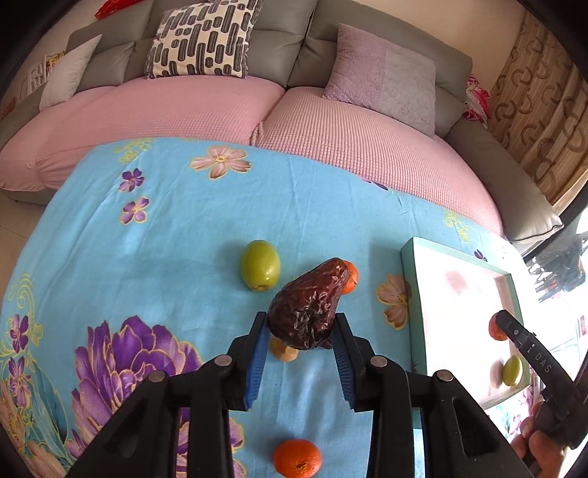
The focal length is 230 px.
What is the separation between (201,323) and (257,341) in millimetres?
117

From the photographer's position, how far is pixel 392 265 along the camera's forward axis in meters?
0.27

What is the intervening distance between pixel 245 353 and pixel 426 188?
1.591ft

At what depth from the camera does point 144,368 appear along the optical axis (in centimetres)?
14.5

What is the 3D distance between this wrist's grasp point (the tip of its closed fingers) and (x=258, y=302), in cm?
8.7

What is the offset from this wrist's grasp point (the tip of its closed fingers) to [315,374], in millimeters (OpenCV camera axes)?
(16, 69, 52)

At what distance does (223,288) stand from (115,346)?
0.410 feet

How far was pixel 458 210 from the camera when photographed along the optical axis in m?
0.42

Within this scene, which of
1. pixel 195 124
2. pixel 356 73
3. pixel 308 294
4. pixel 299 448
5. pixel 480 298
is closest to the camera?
pixel 308 294

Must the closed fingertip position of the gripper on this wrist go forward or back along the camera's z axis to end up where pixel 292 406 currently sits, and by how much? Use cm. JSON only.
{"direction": "forward", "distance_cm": 3.3}

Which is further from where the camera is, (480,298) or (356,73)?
(356,73)

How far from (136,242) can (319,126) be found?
0.41 meters

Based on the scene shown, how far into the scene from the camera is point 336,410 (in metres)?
0.17

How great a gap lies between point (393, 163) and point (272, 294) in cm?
38.3

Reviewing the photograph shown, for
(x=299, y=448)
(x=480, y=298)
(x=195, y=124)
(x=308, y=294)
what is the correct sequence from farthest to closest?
(x=195, y=124) → (x=480, y=298) → (x=299, y=448) → (x=308, y=294)

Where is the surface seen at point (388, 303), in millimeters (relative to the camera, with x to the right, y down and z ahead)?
(104, 51, 241)

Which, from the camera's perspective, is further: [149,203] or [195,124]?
[195,124]

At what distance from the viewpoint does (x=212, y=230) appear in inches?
9.21

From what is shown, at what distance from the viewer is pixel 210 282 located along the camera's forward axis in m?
0.21

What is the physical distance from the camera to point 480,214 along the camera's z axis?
441 millimetres

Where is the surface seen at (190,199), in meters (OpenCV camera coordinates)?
(-0.132, -0.073, 0.246)

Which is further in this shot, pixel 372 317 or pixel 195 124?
pixel 195 124

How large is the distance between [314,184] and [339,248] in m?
0.11

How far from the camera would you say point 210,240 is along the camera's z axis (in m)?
0.23

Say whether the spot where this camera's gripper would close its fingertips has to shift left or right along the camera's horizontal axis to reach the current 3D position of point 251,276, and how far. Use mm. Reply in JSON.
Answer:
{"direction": "left", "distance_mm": 41}

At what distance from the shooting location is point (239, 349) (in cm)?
8.5

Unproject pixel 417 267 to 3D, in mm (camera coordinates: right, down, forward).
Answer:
(163, 11, 276)
